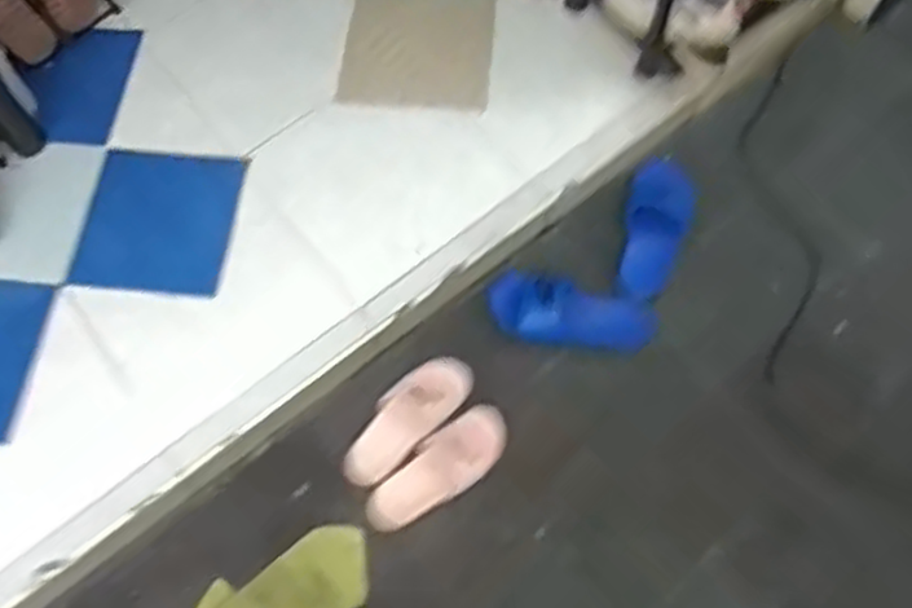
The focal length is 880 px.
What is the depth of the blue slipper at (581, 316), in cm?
161.3
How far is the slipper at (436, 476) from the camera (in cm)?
147.8
